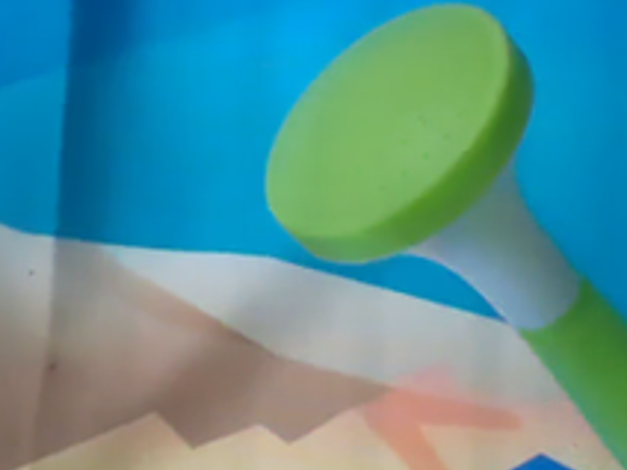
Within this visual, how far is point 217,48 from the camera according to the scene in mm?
445

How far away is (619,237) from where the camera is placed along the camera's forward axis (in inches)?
17.29

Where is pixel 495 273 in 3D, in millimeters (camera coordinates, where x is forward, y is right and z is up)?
(275, 38, -8)

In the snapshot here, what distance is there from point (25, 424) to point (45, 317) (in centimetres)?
3.4

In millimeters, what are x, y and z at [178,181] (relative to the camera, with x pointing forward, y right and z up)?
(440, -44, 17)

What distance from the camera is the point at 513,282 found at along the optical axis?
0.919 feet

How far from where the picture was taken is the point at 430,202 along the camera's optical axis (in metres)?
0.244

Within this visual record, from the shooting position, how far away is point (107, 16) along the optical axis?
445mm

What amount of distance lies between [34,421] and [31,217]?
6.5 centimetres

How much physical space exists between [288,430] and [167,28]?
13.8cm

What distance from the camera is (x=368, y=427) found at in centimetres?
43.3

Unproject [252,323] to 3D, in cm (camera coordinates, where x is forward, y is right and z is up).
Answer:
(43.5, -2.0, -2.9)

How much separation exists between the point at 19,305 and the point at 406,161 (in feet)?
0.717

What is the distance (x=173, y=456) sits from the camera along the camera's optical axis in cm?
43.1

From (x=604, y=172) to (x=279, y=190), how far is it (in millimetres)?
201

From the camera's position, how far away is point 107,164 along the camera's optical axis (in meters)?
0.440

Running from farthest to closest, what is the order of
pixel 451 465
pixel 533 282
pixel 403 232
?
pixel 451 465
pixel 533 282
pixel 403 232

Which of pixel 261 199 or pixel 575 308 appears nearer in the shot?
pixel 575 308

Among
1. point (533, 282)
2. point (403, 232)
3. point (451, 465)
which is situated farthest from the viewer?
point (451, 465)

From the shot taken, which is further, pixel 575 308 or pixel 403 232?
pixel 575 308

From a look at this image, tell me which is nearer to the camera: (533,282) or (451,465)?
(533,282)

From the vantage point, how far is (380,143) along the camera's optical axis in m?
0.257

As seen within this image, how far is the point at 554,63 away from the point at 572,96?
0.49 inches
